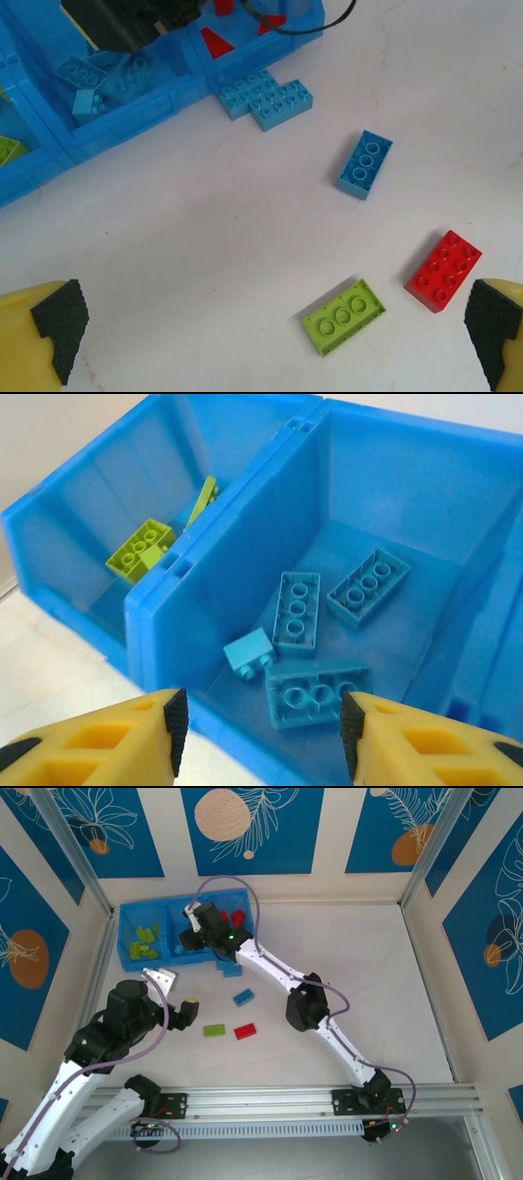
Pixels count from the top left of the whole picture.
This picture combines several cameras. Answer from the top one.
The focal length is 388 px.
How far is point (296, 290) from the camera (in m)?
0.335
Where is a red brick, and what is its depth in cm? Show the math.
Location: (443, 269)
Edges: (421, 302), (466, 242)
Size in the image = sqrt((466 - 421)**2 + (302 - 242)**2) = 75 px
True size ~ 6.6 cm
Distance = focal length * true size / size in the image = 388 * 6.6 / 75 = 34.1 cm
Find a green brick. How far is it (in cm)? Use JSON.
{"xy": [345, 315], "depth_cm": 31.6}
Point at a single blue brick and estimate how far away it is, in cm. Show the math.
Location: (363, 163)
Edges: (349, 157), (379, 171)
Size in the image = sqrt((379 - 349)**2 + (171 - 157)**2) = 33 px
True size ~ 3.1 cm
Distance = focal length * true size / size in the image = 388 * 3.1 / 33 = 36.4 cm
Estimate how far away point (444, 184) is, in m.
0.379
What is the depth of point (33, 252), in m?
0.361
